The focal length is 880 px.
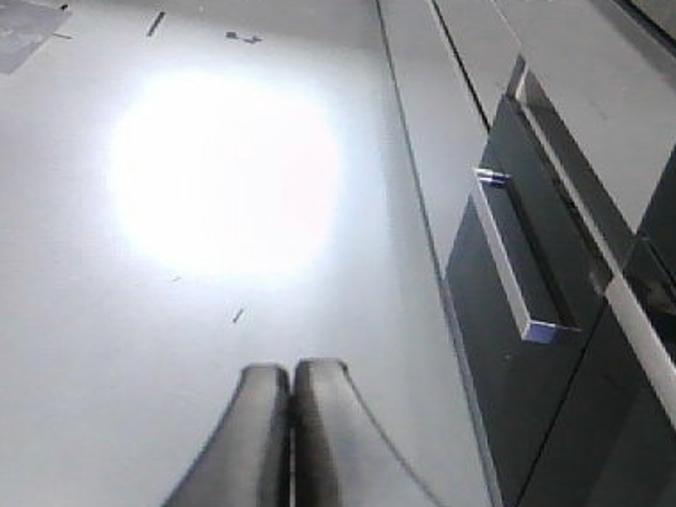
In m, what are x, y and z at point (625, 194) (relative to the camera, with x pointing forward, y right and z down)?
(0.999, 0.318, -0.066)

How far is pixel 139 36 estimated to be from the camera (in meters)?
2.884

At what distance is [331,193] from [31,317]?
878 millimetres

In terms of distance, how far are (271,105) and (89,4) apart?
0.928 metres

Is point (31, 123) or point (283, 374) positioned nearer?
point (283, 374)

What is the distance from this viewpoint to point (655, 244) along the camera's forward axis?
916 mm

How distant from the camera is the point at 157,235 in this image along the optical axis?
1.886 metres

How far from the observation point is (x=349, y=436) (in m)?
0.095

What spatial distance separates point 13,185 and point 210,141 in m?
0.571

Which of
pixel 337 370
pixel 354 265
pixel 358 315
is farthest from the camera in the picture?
pixel 354 265

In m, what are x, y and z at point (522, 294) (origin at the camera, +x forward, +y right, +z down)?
(1.202, 0.244, 0.054)

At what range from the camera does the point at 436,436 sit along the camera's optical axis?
1546 mm

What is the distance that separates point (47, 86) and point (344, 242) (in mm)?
1013

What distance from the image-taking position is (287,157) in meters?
2.336

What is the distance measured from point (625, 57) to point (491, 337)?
54.7cm

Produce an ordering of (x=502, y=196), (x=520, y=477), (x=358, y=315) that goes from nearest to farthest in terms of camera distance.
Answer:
(x=520, y=477), (x=502, y=196), (x=358, y=315)

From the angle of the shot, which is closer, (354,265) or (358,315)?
(358,315)

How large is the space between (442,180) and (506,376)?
0.714m

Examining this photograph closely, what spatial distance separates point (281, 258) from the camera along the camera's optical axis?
1913mm

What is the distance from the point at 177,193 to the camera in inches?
80.84

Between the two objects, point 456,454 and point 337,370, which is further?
point 456,454

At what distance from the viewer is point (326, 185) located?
2.248 meters

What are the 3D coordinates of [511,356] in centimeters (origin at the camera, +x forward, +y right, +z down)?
(131.8, 25.1, 14.9)
